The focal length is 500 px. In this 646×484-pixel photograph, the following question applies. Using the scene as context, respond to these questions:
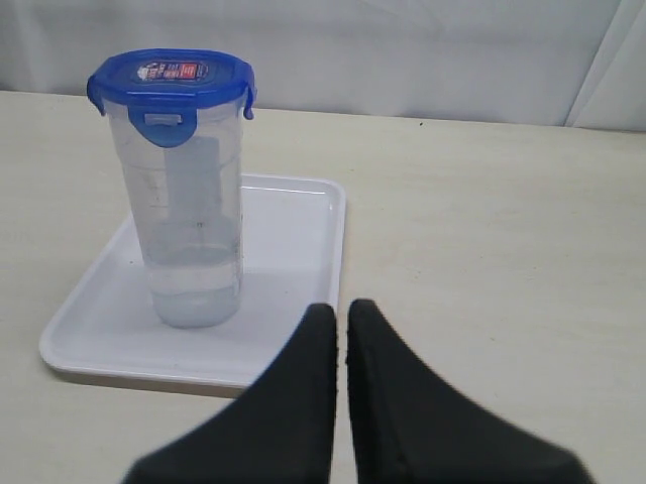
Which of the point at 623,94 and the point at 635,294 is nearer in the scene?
the point at 635,294

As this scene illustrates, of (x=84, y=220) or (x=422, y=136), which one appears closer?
(x=84, y=220)

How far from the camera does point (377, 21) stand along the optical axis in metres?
0.62

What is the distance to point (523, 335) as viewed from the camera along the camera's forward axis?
384 millimetres

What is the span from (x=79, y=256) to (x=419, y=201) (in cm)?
33.8

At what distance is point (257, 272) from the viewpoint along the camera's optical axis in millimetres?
431

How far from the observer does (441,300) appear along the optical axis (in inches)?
16.18

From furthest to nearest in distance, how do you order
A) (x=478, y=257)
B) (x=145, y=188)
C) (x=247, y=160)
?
(x=247, y=160) > (x=478, y=257) > (x=145, y=188)

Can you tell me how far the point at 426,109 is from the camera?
0.70 metres

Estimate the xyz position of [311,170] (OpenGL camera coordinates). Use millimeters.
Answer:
(-13, 59, -585)

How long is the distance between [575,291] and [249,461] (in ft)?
1.44

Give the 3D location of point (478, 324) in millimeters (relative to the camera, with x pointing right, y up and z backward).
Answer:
(123, -81, -392)

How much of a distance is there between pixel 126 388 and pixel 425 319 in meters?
0.22

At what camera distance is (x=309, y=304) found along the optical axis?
40.4cm

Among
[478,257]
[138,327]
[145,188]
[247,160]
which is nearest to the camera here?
[145,188]

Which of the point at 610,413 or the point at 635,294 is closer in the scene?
the point at 610,413

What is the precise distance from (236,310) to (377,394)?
331mm

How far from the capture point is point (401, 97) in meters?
0.69

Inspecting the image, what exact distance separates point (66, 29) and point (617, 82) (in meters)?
0.72

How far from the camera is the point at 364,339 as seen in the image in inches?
3.70

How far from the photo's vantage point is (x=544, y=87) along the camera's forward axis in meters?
0.66

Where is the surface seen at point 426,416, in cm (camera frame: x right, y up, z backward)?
(1.4, -2.6, -6.7)

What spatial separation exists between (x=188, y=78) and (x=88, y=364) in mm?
203
